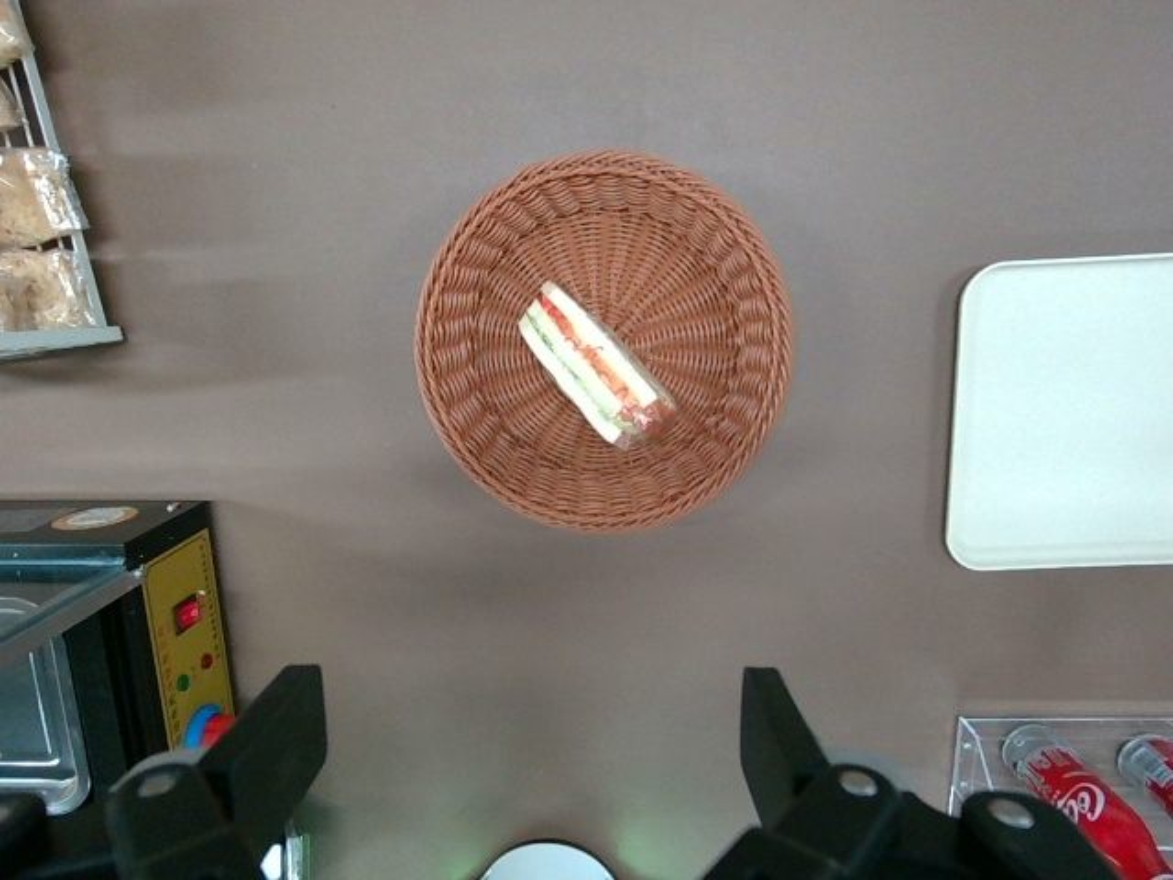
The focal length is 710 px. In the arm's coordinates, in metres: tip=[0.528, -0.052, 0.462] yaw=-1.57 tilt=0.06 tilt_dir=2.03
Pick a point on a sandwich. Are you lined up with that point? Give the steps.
Sandwich: pixel (591, 365)
Spot straight below the gripper: (596, 431)
Error right in the image ~ -0.005 m
Error up in the image ~ 0.044 m
Image right, in the arm's axes = (cos(yaw), sin(yaw)) = (cos(-1.57), sin(-1.57)) = (0.001, -1.000)
Image up, in the arm's axes = (-sin(yaw), cos(yaw)) = (1.000, 0.001)
Move = error right * image right + error up * image up = -0.005 * (0.001, -1.000) + 0.044 * (1.000, 0.001) = (0.044, 0.005) m
New position = tip + move = (0.528, -0.052) + (0.044, 0.005) = (0.572, -0.047) m
Distance to move = sqrt(0.044**2 + 0.005**2) = 0.044 m
Lined up (within 0.02 m)? 0.044 >= 0.02, so no
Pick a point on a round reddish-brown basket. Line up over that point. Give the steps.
Round reddish-brown basket: pixel (477, 420)
Spot straight below the gripper: (596, 431)
Error right in the image ~ -0.104 m
Error up in the image ~ -0.007 m
Image right, in the arm's axes = (cos(yaw), sin(yaw)) = (cos(-1.57), sin(-1.57)) = (0.001, -1.000)
Image up, in the arm's axes = (-sin(yaw), cos(yaw)) = (1.000, 0.001)
Move = error right * image right + error up * image up = -0.104 * (0.001, -1.000) + (-0.007) * (1.000, 0.001) = (-0.007, 0.104) m
New position = tip + move = (0.528, -0.052) + (-0.007, 0.104) = (0.521, 0.052) m
Distance to move = sqrt((-0.007)**2 + 0.104**2) = 0.104 m
Lined up already (within 0.02 m)? 0.104 >= 0.02, so no
